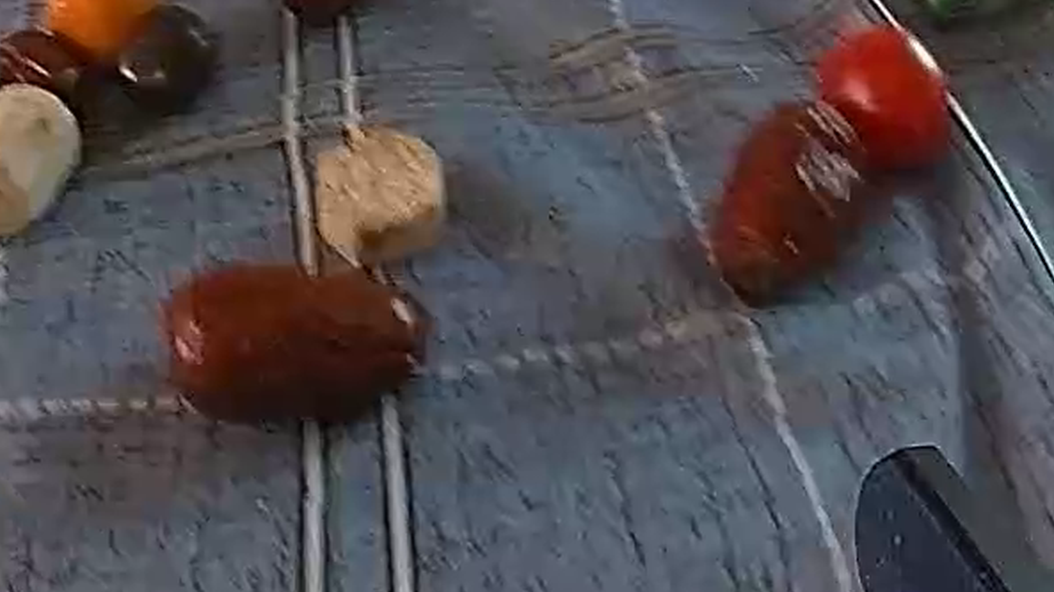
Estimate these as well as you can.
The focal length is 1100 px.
> Would a robot that believes the tomato near (884, 79) is further right than the dark red-brown wrinkled date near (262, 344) in this view be mistaken?
no
> If you edit the photo so the dark red-brown wrinkled date and the tomato near (884, 79) trade places, would the tomato near (884, 79) then be on the left or right of the dark red-brown wrinkled date?
left
> To slide the dark round fruit near (164, 72) away from the centre of the photo, which side of it should you push on, right or left?
right
